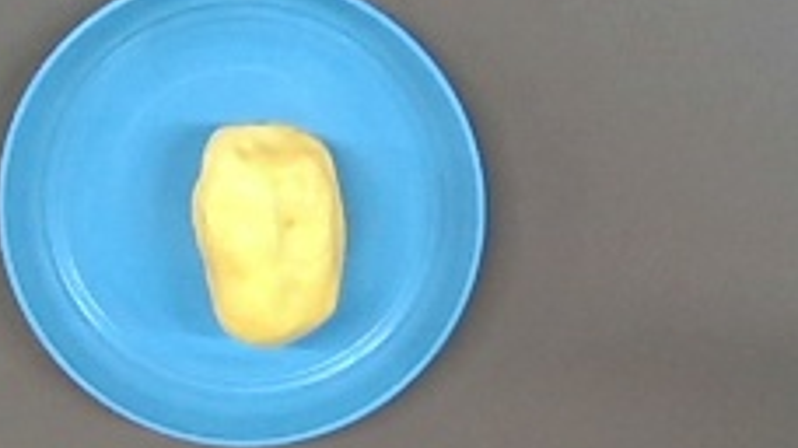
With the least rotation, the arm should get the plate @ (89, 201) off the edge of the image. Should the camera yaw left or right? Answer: right
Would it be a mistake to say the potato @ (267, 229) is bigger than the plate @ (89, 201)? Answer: yes
